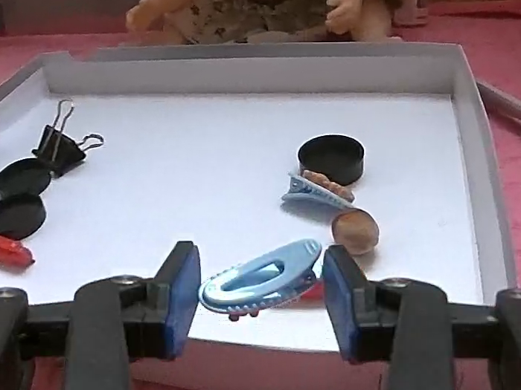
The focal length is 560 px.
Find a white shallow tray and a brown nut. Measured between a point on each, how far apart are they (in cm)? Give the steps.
White shallow tray: at (202, 130), depth ≈ 33.3 cm
Brown nut: at (355, 227), depth ≈ 22.6 cm
Offset across the image ≈ 8.4 cm
Depth offset = 33.3 - 22.6 = 10.7 cm
Distance = sqrt(offset across the image^2 + depth offset^2) = sqrt(8.4^2 + 10.7^2) = 13.6 cm
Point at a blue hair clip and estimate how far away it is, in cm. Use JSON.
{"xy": [280, 274], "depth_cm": 14.5}
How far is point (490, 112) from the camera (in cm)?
31.5
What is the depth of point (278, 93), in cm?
36.0
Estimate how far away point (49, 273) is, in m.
0.238
